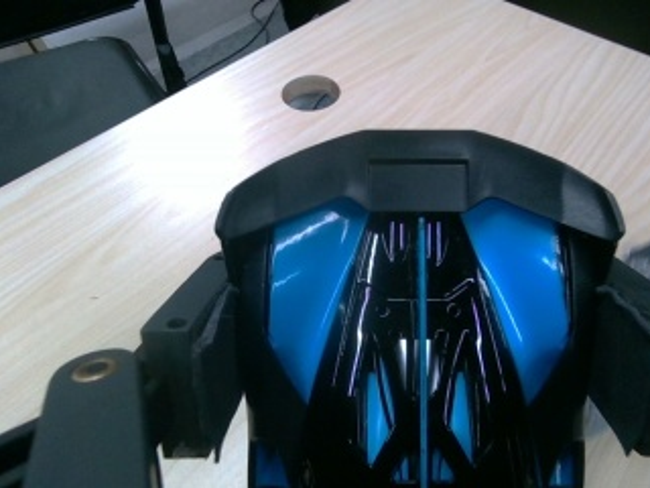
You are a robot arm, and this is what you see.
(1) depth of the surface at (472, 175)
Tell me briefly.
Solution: Looks like 2.8 inches.
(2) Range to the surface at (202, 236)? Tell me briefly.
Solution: Depth: 11.6 inches.
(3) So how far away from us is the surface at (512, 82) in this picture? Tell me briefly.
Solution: Depth: 14.5 inches.
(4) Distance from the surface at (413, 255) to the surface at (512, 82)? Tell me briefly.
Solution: 14.2 inches or so.
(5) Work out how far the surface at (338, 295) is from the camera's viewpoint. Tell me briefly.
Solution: It's 2.8 inches away.
